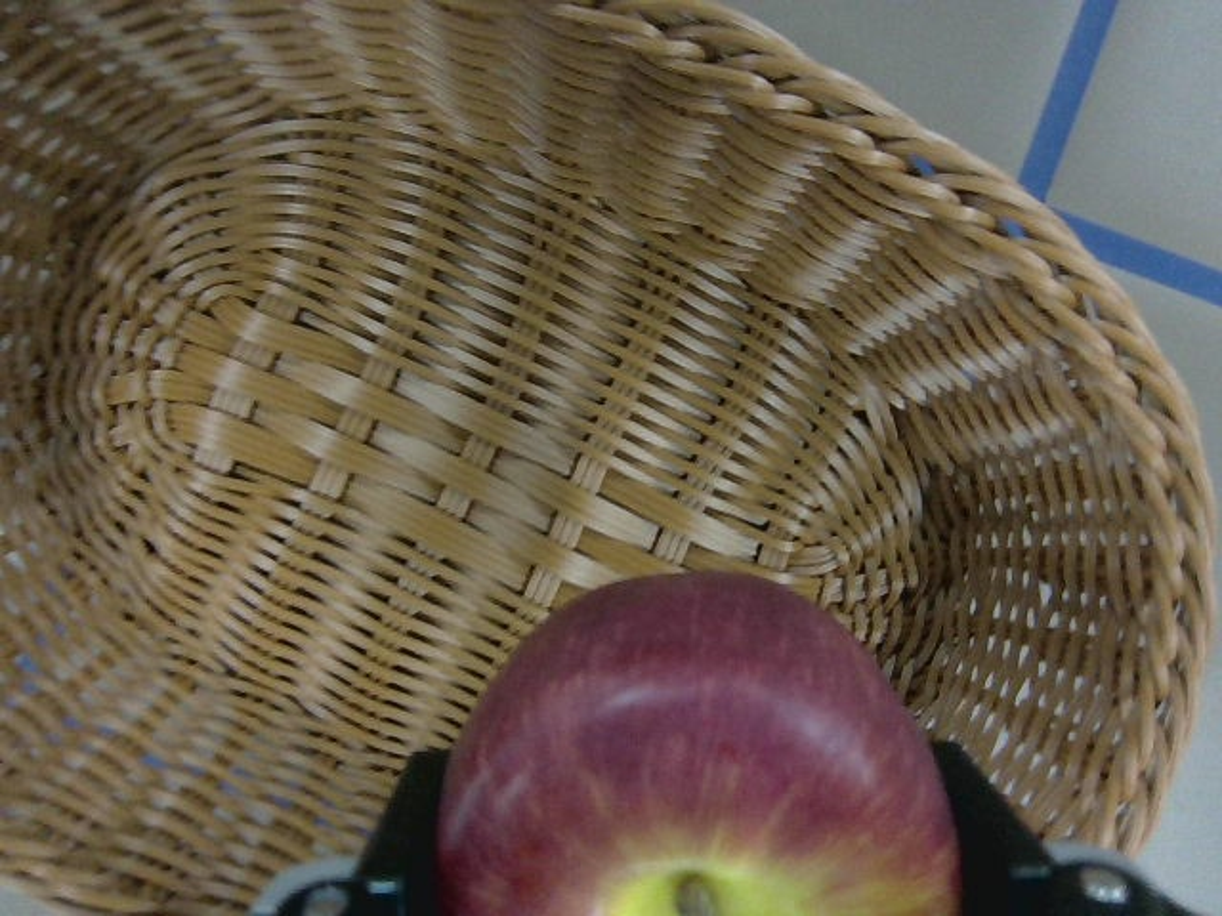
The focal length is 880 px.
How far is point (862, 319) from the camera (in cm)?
21.4
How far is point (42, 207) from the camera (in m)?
0.217
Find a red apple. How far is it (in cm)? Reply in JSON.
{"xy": [690, 749], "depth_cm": 11.0}
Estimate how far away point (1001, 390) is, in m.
0.196
